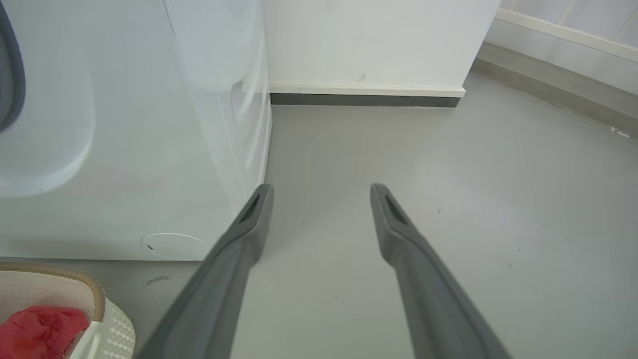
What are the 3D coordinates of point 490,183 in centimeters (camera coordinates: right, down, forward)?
(47.7, 1.9, 66.9)

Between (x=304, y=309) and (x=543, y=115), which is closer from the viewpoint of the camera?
(x=304, y=309)

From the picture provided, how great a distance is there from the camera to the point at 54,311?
0.369 meters

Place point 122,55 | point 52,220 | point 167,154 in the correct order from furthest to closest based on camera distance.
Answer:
point 52,220, point 167,154, point 122,55

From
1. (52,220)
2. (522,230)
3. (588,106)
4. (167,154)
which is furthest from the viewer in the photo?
(588,106)

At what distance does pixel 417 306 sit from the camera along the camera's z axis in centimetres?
6.6

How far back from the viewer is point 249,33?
0.466 meters

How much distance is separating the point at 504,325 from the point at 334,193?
0.426 metres

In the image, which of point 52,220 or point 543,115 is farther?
point 543,115

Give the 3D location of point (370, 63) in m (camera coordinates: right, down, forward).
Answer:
(0.172, -0.370, 0.801)

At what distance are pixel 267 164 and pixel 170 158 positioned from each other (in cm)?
43.9

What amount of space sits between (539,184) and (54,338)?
109.9 cm

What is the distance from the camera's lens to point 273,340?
16.07 inches

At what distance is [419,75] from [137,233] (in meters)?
0.889

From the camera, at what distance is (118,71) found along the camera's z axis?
0.191 meters

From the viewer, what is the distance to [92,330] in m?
0.274

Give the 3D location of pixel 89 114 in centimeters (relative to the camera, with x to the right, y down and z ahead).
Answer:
(-21.8, -5.9, 22.7)

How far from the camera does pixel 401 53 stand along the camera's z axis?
0.778 metres

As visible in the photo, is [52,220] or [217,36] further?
[52,220]

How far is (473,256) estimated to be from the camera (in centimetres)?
52.1

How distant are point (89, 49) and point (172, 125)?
0.265 feet

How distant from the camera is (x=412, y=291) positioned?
6.9 centimetres

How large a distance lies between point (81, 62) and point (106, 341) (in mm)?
330
